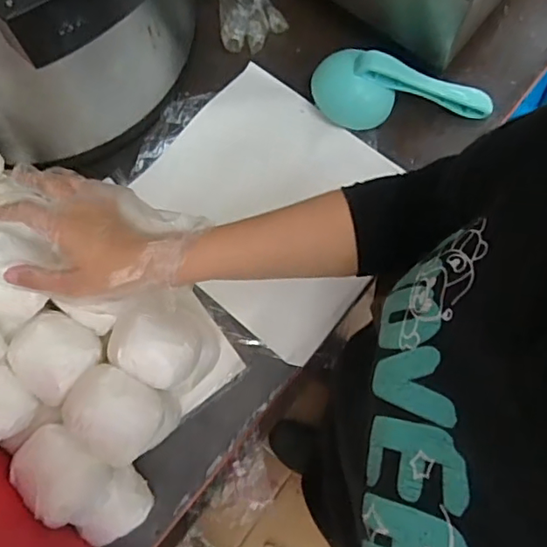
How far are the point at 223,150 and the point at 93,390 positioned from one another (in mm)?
311

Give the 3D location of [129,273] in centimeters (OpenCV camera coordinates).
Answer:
(-11.0, 0.0, 42.8)

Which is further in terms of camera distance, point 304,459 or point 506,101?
point 304,459

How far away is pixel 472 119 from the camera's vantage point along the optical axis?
65.4 cm

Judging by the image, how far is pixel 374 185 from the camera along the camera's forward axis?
18.49 inches

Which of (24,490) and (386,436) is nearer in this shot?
(386,436)

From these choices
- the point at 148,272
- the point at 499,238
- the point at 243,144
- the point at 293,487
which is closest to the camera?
the point at 499,238

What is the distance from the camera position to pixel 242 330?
0.604m

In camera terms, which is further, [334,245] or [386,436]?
[334,245]

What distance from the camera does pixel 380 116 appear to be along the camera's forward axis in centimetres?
65.1

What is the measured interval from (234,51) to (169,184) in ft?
0.650

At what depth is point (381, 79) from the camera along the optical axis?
61.8 centimetres

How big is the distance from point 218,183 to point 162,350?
0.232m

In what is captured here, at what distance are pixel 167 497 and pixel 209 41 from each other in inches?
20.80

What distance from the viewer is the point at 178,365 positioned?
504mm

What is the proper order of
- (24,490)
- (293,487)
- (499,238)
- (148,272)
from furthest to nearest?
(293,487) > (24,490) > (148,272) > (499,238)

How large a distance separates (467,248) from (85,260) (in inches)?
11.37

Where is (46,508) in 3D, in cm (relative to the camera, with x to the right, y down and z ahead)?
(-19.0, 19.7, 46.8)

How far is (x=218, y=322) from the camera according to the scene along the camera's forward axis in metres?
0.602

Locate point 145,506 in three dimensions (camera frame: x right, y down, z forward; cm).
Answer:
(-12.1, 22.0, 52.8)

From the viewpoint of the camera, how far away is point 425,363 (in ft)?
0.970

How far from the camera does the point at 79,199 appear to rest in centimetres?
46.0

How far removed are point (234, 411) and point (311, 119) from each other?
34.4 cm
